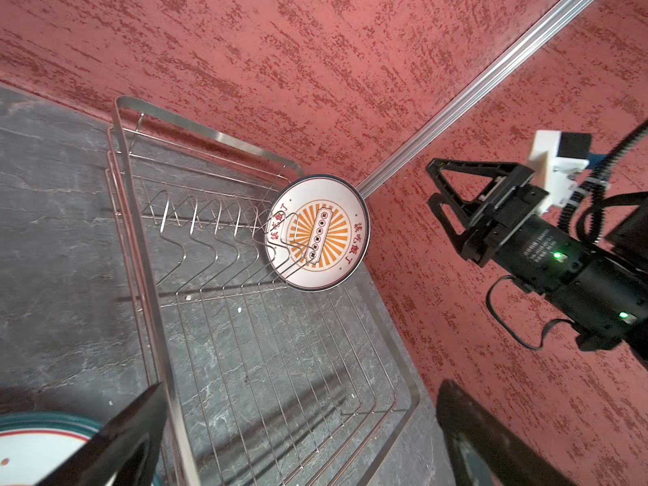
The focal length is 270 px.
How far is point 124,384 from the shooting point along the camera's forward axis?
0.768ft

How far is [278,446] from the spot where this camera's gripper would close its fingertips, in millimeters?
282

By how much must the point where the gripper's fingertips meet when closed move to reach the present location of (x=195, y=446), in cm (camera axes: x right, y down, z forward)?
(-11.4, 13.1, 15.8)

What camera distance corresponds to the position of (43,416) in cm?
16.8

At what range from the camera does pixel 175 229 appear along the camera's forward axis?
364 mm

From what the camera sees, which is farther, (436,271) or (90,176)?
(436,271)

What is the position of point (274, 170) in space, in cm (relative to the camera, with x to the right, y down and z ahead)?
(-12.1, -16.0, 63.9)

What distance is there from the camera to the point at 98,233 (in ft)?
0.93

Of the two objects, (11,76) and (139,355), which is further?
(11,76)

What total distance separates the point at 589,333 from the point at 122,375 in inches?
16.20

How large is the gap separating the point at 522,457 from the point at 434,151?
0.79m

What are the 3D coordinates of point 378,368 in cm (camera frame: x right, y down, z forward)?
(10.5, 23.1, 55.1)

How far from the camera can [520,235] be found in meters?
0.27

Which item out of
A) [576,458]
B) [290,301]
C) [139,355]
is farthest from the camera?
[576,458]

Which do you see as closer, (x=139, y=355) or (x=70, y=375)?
(x=70, y=375)

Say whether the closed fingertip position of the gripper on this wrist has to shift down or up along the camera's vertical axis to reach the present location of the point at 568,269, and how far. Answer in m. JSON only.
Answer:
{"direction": "up", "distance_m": 0.029}

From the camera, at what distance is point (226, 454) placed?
0.879 feet

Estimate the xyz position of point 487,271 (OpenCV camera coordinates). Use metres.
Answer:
(0.376, 0.061, 0.670)

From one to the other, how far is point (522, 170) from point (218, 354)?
1.170 feet

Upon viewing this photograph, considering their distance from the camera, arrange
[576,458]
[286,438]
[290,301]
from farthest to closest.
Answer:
[576,458], [290,301], [286,438]

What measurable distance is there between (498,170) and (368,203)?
610 millimetres

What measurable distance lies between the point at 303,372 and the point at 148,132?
0.44 metres

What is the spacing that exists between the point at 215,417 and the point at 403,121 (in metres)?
0.70

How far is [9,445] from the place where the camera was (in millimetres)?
155

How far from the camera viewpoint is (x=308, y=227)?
1.487ft

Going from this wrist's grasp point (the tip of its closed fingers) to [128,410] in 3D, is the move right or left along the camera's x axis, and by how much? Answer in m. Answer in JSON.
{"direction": "left", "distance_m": 0.048}

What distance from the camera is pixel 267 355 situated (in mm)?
369
